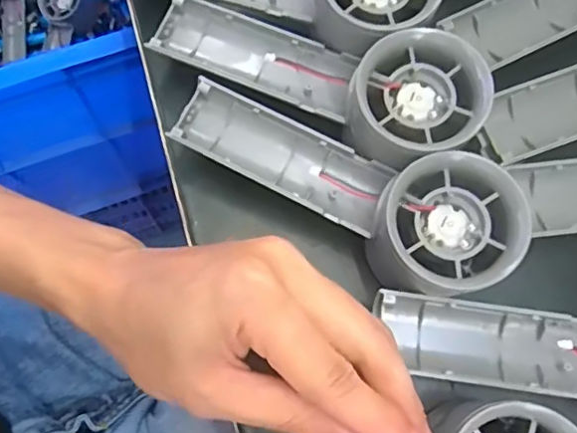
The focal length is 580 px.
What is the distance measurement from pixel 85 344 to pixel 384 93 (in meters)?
0.290

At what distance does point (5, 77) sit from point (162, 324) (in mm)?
299

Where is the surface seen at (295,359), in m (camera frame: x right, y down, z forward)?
(0.002, 0.049, 0.196)

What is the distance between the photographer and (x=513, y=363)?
0.260 meters

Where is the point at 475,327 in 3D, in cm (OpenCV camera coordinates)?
(8.2, 4.9, 26.2)

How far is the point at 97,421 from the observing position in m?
0.410

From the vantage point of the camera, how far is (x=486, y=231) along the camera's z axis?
24.8 centimetres

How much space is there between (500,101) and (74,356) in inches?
12.76

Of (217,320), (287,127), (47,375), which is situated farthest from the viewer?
(47,375)

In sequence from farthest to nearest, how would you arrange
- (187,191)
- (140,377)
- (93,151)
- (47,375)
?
(93,151)
(47,375)
(187,191)
(140,377)

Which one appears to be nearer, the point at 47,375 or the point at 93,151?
the point at 47,375

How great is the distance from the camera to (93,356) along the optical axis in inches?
16.53

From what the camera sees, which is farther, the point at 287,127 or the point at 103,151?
the point at 103,151

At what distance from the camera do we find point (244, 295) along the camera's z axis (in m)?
0.194

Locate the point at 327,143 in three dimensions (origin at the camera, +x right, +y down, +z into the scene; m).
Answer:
(0.018, -0.034, 0.274)

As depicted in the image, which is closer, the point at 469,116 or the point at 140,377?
the point at 140,377

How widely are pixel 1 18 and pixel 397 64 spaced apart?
0.630 m

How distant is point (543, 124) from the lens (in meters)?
0.294

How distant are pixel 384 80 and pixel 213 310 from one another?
0.134 m

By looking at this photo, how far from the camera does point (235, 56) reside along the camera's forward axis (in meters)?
0.294

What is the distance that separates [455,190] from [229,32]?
136 millimetres

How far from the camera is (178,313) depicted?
0.667 ft

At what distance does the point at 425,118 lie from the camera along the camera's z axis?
0.264m
